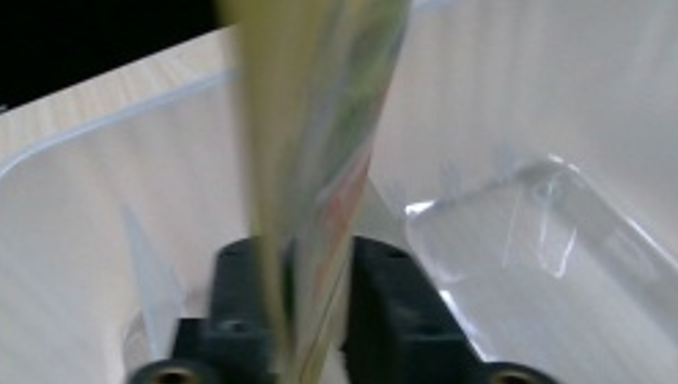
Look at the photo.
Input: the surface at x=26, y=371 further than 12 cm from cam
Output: Yes.
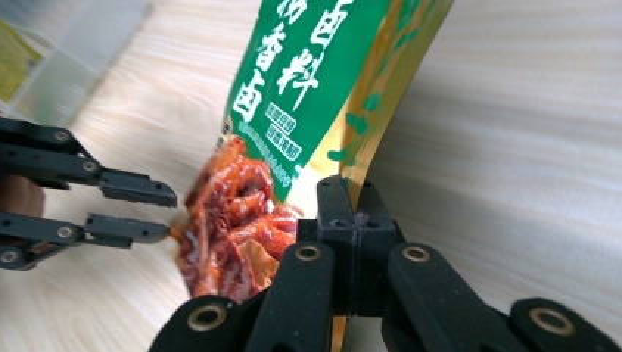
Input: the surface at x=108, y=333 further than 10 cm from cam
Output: Yes.
